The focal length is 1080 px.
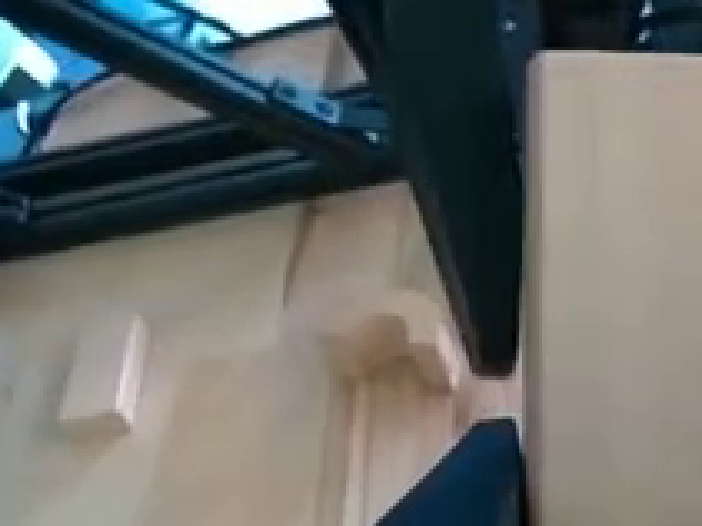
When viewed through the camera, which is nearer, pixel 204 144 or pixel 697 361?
pixel 697 361

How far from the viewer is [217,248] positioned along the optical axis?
595 mm

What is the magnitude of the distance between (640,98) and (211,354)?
449mm

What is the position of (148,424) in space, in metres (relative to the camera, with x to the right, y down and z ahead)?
(-0.087, 0.073, 0.511)

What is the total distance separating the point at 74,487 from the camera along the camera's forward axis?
49.5cm

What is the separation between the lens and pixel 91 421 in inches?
20.03

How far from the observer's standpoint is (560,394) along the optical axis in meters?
0.092

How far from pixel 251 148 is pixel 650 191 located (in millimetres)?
540

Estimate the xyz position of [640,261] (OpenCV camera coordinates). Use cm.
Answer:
(2.6, 0.0, 9.3)

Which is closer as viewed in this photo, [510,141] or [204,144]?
[510,141]

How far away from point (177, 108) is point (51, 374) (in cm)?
21.4

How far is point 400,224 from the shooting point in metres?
0.560

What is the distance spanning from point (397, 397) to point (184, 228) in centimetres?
19.8

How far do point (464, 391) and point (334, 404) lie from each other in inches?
2.29

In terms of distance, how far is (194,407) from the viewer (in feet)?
1.668

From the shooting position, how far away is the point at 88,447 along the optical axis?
51.3 centimetres

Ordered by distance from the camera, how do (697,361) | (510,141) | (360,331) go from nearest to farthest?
1. (697,361)
2. (510,141)
3. (360,331)

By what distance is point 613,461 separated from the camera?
0.090 meters

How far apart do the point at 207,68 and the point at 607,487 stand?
0.484 meters

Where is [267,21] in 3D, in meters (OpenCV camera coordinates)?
(-0.050, -0.159, 0.742)

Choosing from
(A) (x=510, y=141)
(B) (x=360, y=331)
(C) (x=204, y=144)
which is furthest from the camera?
(C) (x=204, y=144)

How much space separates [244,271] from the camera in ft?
1.878
